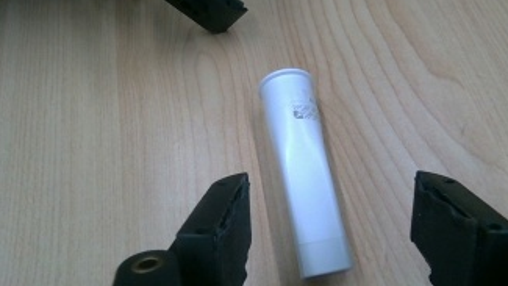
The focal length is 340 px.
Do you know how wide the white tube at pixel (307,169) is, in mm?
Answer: 19 millimetres
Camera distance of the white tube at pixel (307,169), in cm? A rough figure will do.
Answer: 14 centimetres
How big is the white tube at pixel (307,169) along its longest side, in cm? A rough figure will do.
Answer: 9 centimetres
